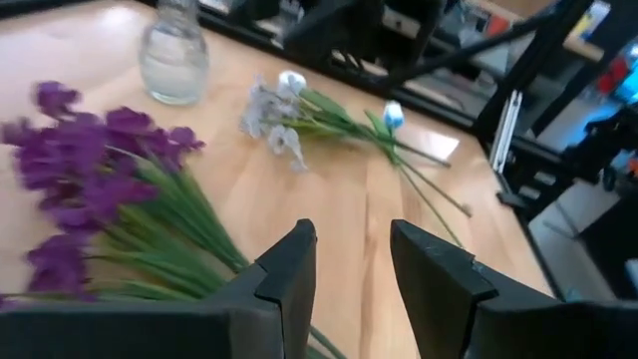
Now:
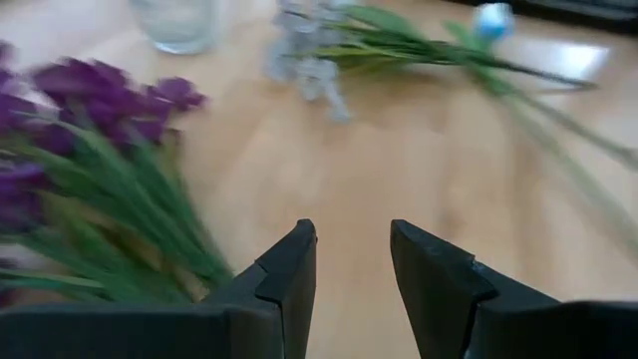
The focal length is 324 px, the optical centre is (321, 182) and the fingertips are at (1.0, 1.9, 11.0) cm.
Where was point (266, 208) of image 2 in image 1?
[256, 226]
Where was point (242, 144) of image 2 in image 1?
[233, 180]
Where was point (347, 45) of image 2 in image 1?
[303, 119]
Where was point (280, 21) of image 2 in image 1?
[257, 95]
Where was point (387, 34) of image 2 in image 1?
[328, 114]
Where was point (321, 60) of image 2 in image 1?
[287, 128]
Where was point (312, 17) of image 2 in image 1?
[281, 97]
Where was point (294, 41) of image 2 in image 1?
[263, 109]
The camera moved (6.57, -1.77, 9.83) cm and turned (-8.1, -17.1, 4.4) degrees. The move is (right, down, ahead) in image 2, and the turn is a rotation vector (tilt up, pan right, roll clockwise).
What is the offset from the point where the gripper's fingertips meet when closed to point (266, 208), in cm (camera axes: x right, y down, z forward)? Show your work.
Match in image 1: (256, 226)
Lens distortion: small
With the camera's turn undone = (256, 226) rotated by (8.1, 17.1, -4.4) degrees = (356, 180)
Parallax in x = 356 - 266 = 90 px
Pixels from centre = 356 - 321 = 35 px
Depth = (focal length * move right - pixels from centre * move ahead) / parallax = (324 * 6.57 - 35 * 9.83) / 90 = (2128.68 - 344.05) / 90 = 1784.63 / 90 = 19.8 cm
Right of the camera = (x - centre x) * depth / focal length = (266 - 321) * 19.8 / 324 = -3.4 cm
Down from the camera = (y - centre y) * depth / focal length = (208 - 182) * 19.8 / 324 = 1.6 cm
From the fingertips = (right, down, depth) - fingertips = (-3.4, 1.6, 19.8) - (1.0, 1.9, 11.0) = (-4.4, -0.3, 8.8) cm
Is that point where the fingertips would close? no
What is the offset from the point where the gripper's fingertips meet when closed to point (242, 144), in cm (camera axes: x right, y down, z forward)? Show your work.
Match in image 1: (233, 180)
Lens distortion: small
With the camera's turn undone = (233, 180) rotated by (8.1, 17.1, -4.4) degrees = (330, 137)
Parallax in x = 330 - 242 = 88 px
Pixels from centre = 330 - 321 = 9 px
Depth = (focal length * move right - pixels from centre * move ahead) / parallax = (324 * 6.57 - 9 * 9.83) / 88 = (2128.68 - 88.47) / 88 = 2040.21 / 88 = 23.2 cm
Right of the camera = (x - centre x) * depth / focal length = (242 - 321) * 23.2 / 324 = -5.7 cm
Down from the camera = (y - centre y) * depth / focal length = (144 - 182) * 23.2 / 324 = -2.7 cm
From the fingertips = (right, down, depth) - fingertips = (-5.7, -2.7, 23.2) - (1.0, 1.9, 11.0) = (-6.7, -4.6, 12.2) cm
Is that point where the fingertips would close? no
